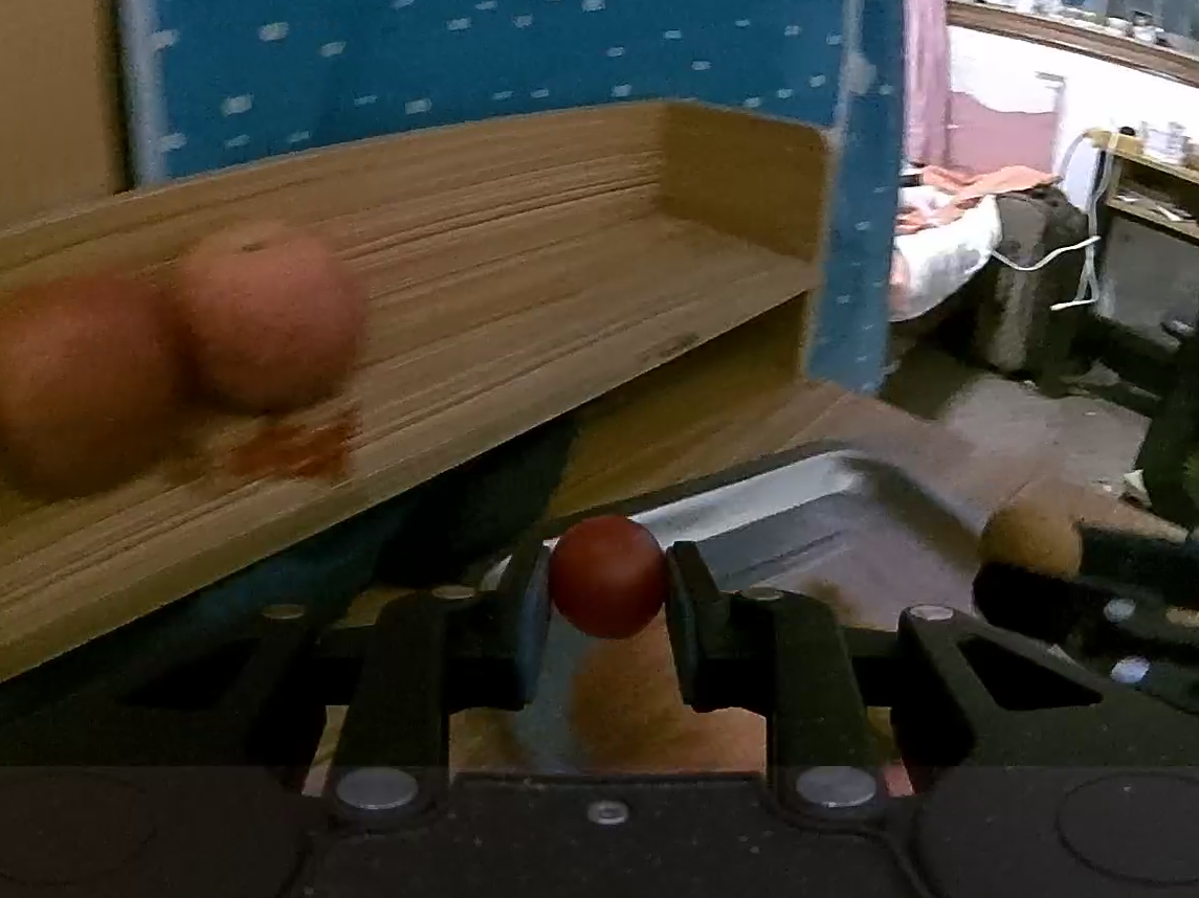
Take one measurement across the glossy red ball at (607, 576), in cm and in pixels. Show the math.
Physical size ≈ 2.5 cm
Opposite edges: (607, 515), (607, 640)
Apparent size = 640 − 515 = 125 px
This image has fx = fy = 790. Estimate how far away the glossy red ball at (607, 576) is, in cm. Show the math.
Depth = focal length × physical size ÷ apparent size = 790 × 2.5 ÷ 125 = 15.8 cm
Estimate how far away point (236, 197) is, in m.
0.265
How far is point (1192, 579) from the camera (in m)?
0.148
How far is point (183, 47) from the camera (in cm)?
24.4
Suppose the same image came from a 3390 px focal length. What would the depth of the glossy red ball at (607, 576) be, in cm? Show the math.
Depth = focal length × physical size ÷ apparent size = 3390 × 2.5 ÷ 125 = 67.8 cm
